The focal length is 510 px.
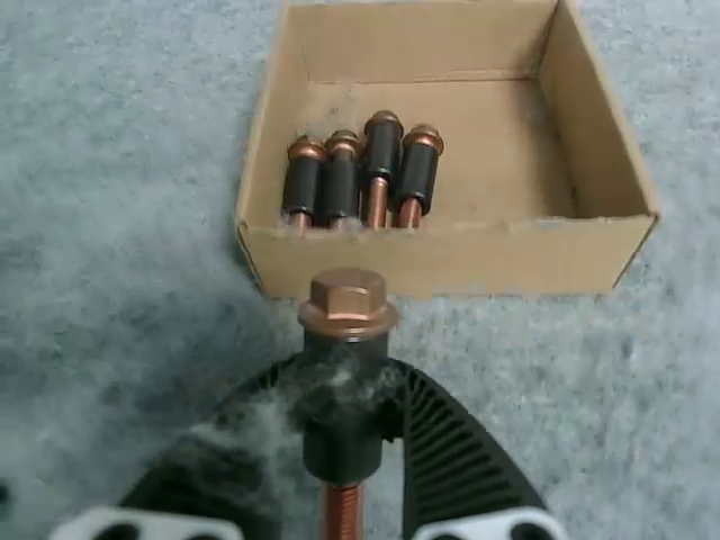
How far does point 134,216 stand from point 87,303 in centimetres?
5.3

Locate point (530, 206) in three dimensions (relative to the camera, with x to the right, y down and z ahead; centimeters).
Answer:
(7.9, -3.2, 25.4)

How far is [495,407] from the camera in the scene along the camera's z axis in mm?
194

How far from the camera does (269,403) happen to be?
0.338ft

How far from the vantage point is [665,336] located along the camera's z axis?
0.688 feet

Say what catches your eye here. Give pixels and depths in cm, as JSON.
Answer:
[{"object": "threaded shank", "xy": [339, 512], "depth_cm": 11.7}]

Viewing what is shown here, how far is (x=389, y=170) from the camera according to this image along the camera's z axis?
0.250 metres

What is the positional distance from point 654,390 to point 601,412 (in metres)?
0.024

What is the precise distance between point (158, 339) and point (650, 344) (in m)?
0.205

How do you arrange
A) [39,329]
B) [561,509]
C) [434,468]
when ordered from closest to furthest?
[434,468] < [561,509] < [39,329]

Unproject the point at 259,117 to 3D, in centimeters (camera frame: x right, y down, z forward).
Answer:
(-4.9, -6.6, 21.8)

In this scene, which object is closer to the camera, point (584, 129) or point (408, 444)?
point (408, 444)

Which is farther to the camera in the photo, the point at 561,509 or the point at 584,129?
the point at 584,129

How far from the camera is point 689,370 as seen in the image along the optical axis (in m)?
0.201

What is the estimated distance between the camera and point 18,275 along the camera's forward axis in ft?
0.784

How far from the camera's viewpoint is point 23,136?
30.3 cm

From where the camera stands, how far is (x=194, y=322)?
22.1cm
